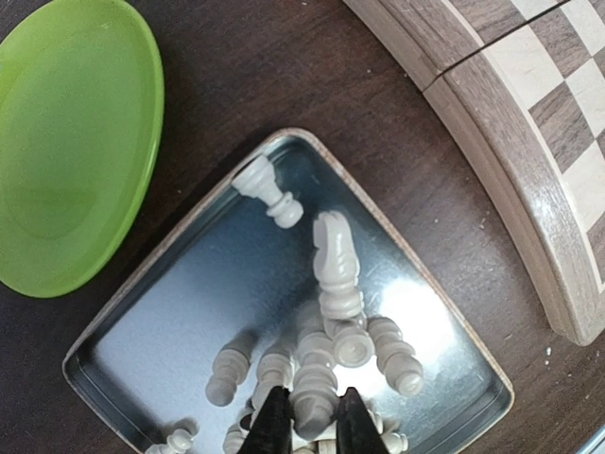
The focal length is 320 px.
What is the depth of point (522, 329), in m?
0.132
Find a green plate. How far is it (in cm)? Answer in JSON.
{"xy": [82, 79], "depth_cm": 11.4}
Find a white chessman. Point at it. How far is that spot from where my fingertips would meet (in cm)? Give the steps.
Where the fingertips would meet: at (314, 401), depth ≈ 9.3 cm
White chessman: at (255, 182), depth ≈ 10.8 cm
Ahead = object depth - fingertip depth = 10.8 - 9.3 = 1.5 cm
Right of the fingertips ≈ -2.0 cm
Down from the fingertips ≈ -7.2 cm
Straight-line distance = √(ahead² + right² + down²) = √(1.5² + (-2.0)² + (-7.2)²) = 7.6 cm
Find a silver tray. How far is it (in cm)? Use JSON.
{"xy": [230, 273], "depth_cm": 12.7}
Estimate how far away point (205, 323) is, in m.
0.130
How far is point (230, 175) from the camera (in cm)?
11.3
